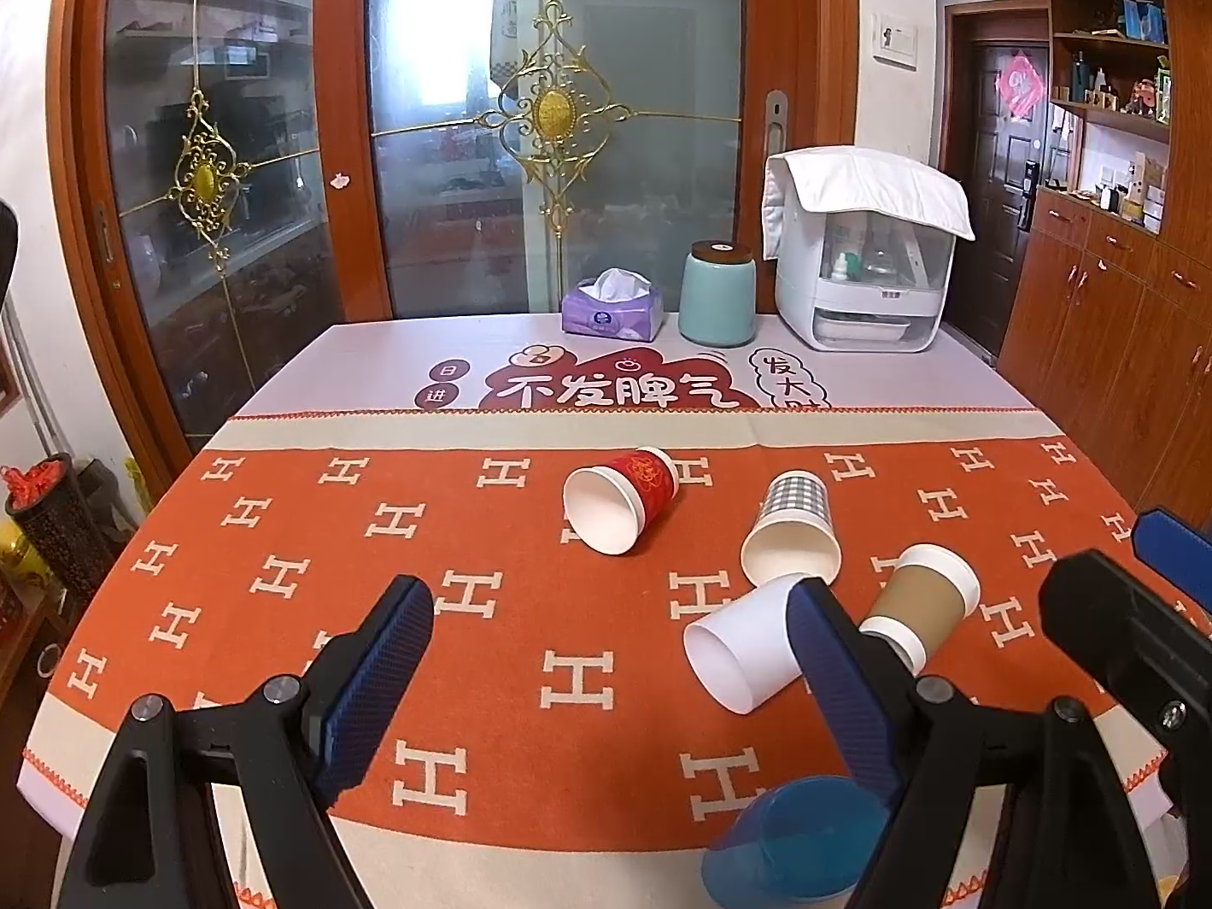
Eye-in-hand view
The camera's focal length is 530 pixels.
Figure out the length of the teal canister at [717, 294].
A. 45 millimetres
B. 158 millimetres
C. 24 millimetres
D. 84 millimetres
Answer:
B
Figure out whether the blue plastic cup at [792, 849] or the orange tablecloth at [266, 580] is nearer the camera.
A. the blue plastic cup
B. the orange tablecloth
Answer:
A
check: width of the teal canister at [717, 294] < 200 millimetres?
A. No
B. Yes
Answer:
B
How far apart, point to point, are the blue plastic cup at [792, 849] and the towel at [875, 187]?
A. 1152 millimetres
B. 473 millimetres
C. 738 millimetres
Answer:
C
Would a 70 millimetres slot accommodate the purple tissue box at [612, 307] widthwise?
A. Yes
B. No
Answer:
B
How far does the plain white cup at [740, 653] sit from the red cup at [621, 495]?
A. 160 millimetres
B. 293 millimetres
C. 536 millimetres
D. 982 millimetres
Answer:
A
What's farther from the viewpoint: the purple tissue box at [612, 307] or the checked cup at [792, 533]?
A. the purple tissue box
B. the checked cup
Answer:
A
